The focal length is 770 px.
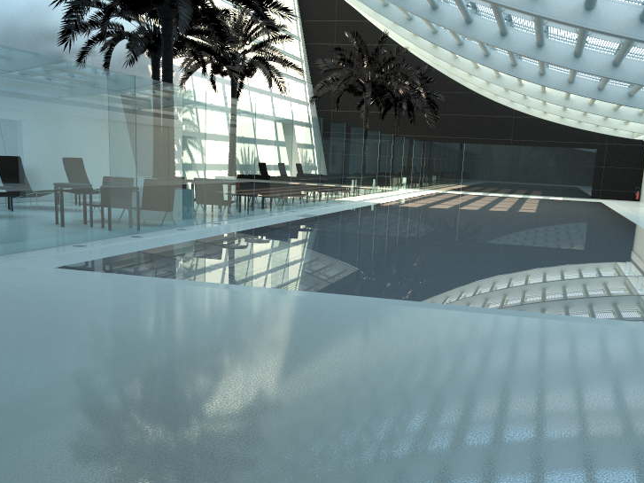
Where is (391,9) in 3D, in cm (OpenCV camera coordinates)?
(236, -766, 2720)

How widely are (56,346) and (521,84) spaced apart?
28.8 meters

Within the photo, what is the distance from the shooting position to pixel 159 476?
345 centimetres

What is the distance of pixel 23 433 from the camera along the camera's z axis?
3.92 m

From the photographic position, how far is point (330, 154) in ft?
84.2

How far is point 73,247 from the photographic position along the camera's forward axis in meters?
11.6

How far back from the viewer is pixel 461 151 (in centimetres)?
4411

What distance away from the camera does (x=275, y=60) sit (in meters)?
29.1

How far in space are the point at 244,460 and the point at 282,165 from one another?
58.1 ft

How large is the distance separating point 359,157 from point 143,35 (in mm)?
9995

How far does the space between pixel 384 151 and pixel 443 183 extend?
37.5 ft

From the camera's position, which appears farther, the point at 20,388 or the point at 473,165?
the point at 473,165

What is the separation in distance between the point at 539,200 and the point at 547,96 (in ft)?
25.6

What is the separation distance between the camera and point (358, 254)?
12.7 metres

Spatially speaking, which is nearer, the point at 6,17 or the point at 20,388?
the point at 20,388

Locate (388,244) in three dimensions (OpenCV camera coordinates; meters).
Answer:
(1.25, 0.06, 14.59)

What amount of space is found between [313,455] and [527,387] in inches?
79.1

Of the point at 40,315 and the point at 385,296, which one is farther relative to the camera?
the point at 385,296

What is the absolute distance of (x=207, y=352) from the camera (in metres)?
5.76

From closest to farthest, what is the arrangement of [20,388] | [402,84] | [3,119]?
[20,388]
[3,119]
[402,84]

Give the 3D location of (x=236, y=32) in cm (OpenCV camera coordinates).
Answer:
(-296, -714, 2821)

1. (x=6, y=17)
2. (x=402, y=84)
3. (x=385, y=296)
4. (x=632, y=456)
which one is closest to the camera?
(x=632, y=456)

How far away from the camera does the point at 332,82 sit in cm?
3386
